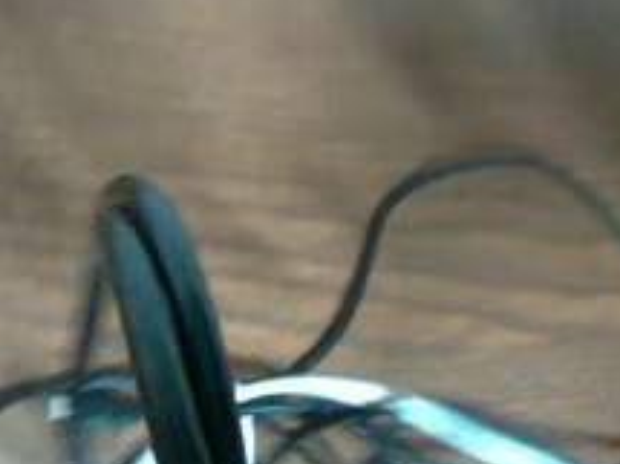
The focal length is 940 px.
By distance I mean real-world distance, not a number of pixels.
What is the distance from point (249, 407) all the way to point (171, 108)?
12.3 centimetres

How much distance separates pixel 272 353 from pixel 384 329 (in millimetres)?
54

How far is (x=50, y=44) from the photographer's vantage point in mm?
357

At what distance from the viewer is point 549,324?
0.443 m

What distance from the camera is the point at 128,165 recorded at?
36.3cm

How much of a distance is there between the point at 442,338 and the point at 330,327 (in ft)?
0.183

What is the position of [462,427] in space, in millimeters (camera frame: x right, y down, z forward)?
(65, 86, 412)

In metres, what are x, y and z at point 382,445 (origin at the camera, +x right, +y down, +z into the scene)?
(0.029, 0.089, 0.392)

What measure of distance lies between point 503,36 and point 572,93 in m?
0.047

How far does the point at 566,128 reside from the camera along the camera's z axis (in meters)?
0.468

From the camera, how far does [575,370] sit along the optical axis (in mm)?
445

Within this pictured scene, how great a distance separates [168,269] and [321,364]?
30.1 centimetres

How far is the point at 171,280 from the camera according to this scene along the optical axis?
3.51 inches

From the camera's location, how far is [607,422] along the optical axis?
0.448 metres

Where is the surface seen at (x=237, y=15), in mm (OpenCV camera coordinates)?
(-31, -91, 397)

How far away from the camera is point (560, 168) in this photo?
46.2 cm

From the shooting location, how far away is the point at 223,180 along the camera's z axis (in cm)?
38.0
